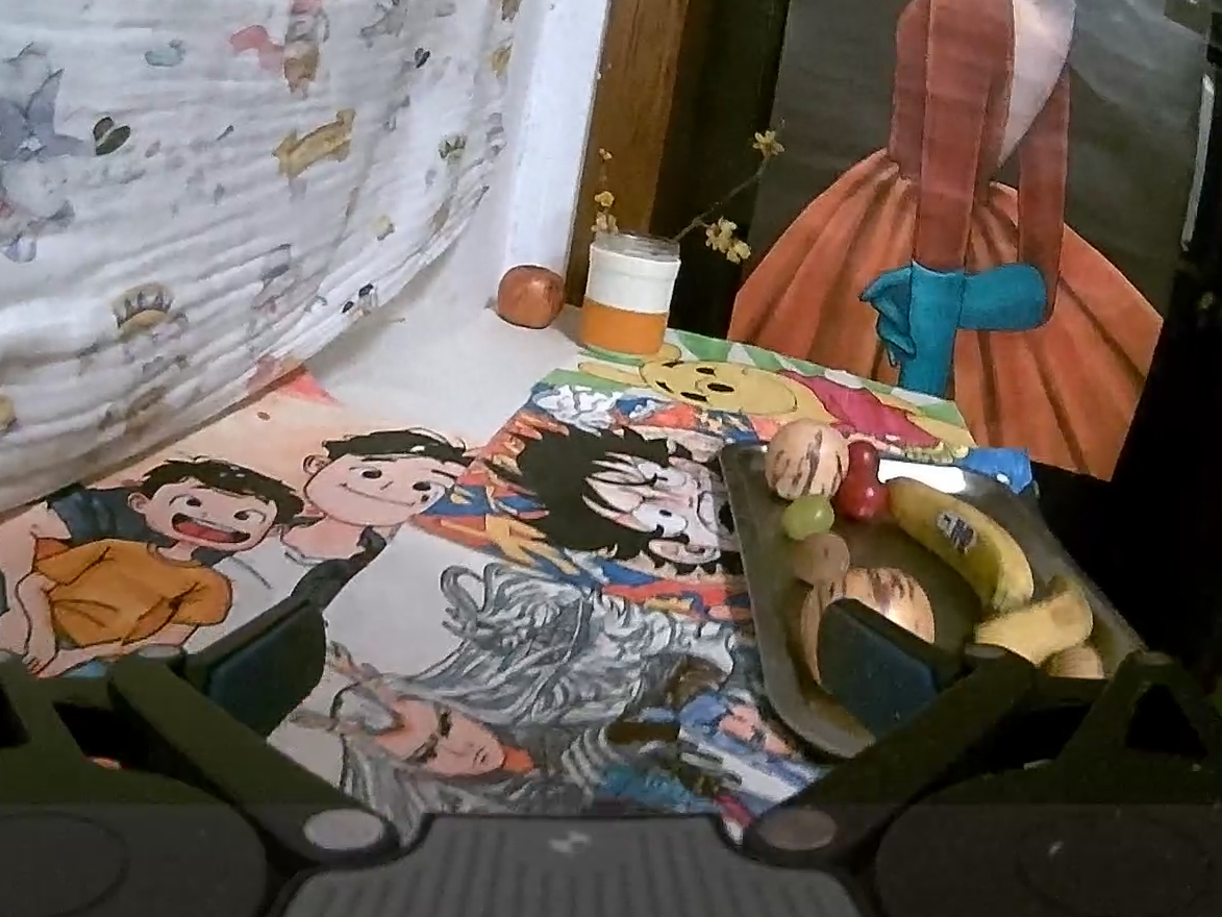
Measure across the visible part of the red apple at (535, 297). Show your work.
Real size ≈ 6.5 cm
Opposite edges: (497, 288), (564, 305)
Size in the image = √((564 − 497)² + (305 − 288)²) = 69 px
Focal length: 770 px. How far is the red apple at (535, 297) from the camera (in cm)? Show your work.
Depth = focal length × real size / size in the image = 770 × 6.5 / 69 = 72.5 cm
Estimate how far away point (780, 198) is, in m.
0.90
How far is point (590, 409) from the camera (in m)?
0.53
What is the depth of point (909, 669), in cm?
10.3
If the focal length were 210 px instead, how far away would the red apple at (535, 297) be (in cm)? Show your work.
Depth = focal length × real size / size in the image = 210 × 6.5 / 69 = 19.8 cm
